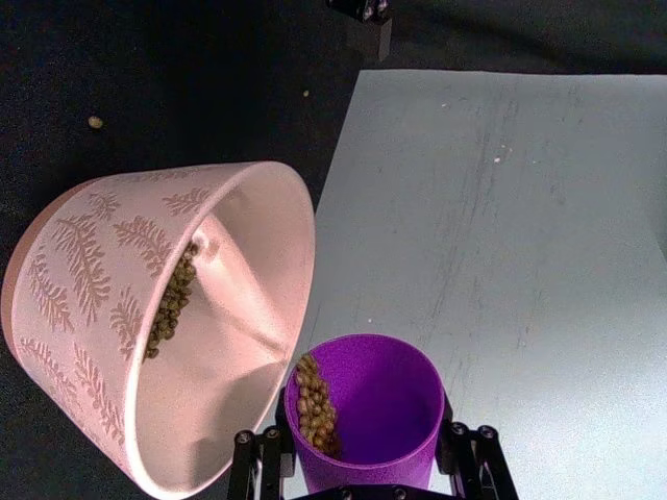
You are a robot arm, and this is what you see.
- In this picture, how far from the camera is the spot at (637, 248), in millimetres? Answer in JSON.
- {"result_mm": 633}
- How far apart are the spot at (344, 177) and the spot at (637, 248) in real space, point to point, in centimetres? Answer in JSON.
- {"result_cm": 48.9}
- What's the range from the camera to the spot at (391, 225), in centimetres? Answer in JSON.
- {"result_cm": 72.4}
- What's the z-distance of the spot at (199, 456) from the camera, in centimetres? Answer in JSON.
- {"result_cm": 17.3}
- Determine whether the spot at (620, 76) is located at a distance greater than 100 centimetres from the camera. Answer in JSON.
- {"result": false}
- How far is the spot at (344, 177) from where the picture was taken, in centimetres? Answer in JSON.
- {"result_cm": 76.4}
